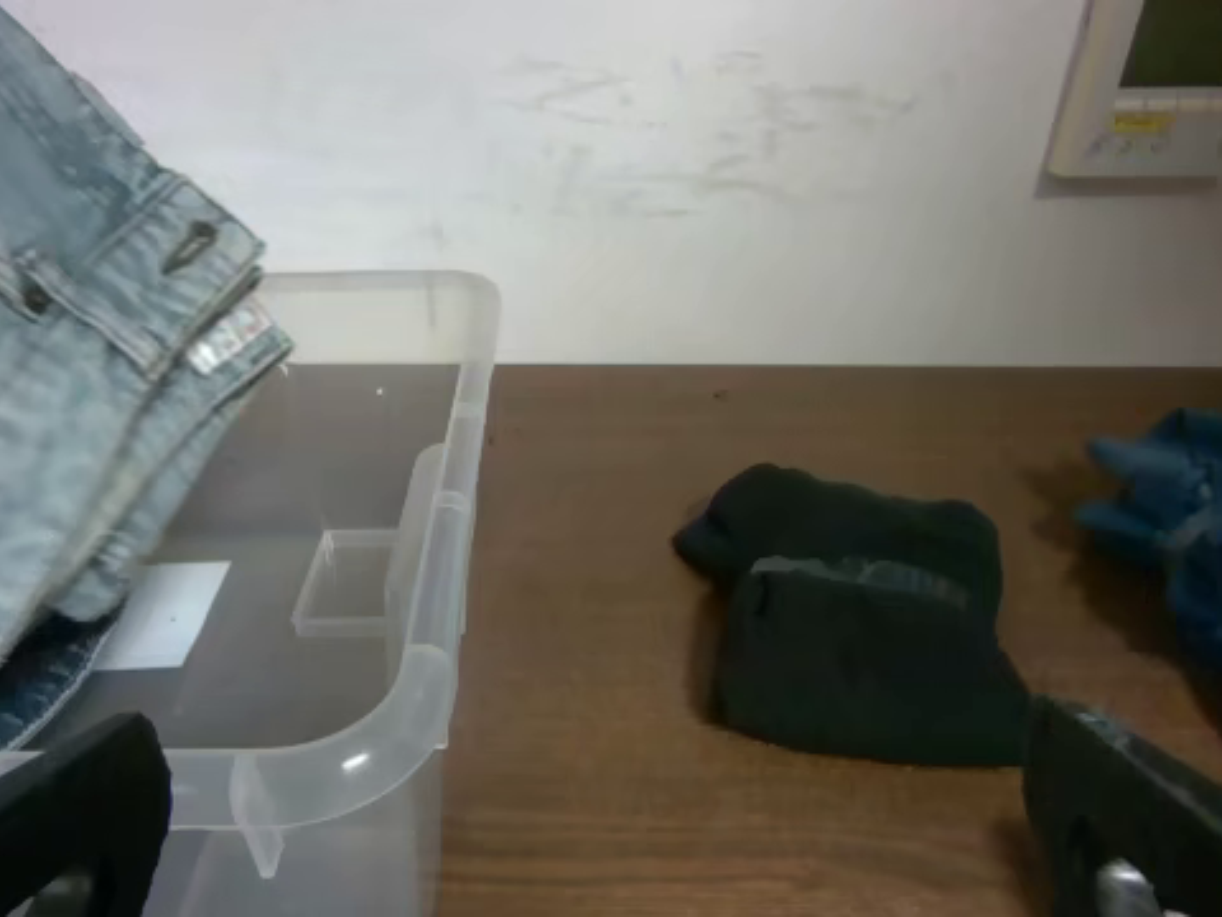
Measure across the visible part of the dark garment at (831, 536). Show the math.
Physical size ~ 13.7 cm
Opposite edges: (698, 519), (999, 558)
Size in pixels = sqrt((999 - 698)**2 + (558 - 519)**2) = 304 px
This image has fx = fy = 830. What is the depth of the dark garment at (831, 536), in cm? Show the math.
Depth = focal length * physical size / size in pixels = 830 * 13.7 / 304 = 37.4 cm
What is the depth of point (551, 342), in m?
0.63
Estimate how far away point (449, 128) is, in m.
0.56
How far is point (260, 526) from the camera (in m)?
0.43
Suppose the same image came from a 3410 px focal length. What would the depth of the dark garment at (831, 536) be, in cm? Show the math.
Depth = focal length * physical size / size in pixels = 3410 * 13.7 / 304 = 153.7 cm
